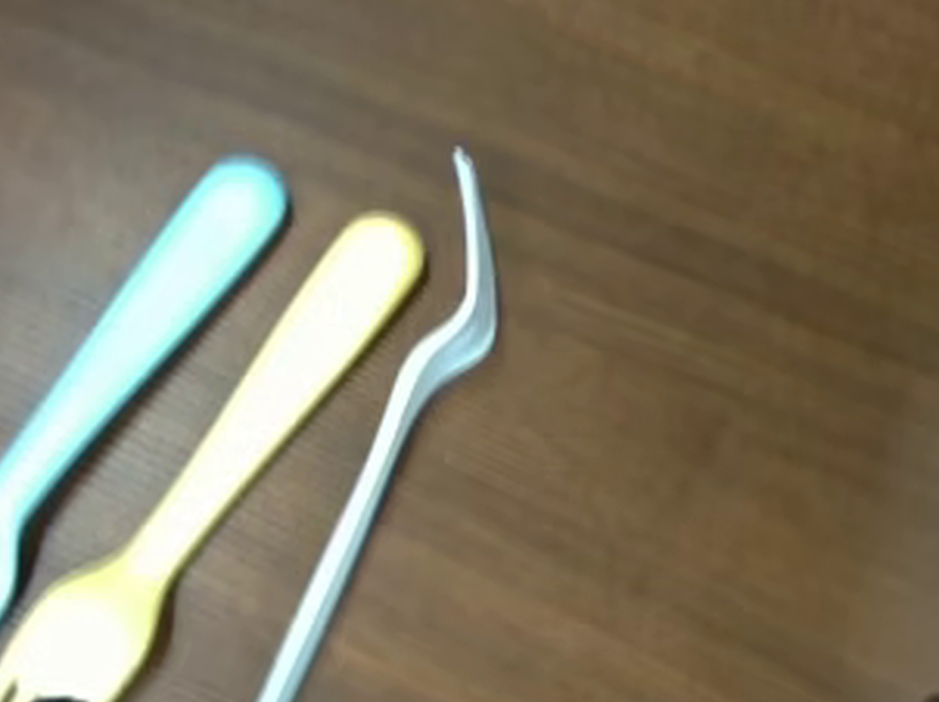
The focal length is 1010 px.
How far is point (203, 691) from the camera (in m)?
0.23
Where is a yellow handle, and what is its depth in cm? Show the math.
Location: (368, 268)
Opposite edges: (146, 580), (403, 221)
Apparent size = sqrt((403 - 146)^2 + (580 - 221)^2) = 442 px
Real size: about 10.5 cm
Distance from the camera = focal length * real size / apparent size = 1010 * 10.5 / 442 = 24.0 cm
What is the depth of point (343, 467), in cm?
24.8
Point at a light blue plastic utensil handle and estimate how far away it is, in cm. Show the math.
Location: (222, 228)
Opposite edges: (4, 518), (269, 165)
Apparent size = sqrt((269 - 4)^2 + (518 - 165)^2) = 441 px
Real size: about 10.3 cm
Distance from the camera = focal length * real size / apparent size = 1010 * 10.3 / 441 = 23.6 cm
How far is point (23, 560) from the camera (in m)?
0.23
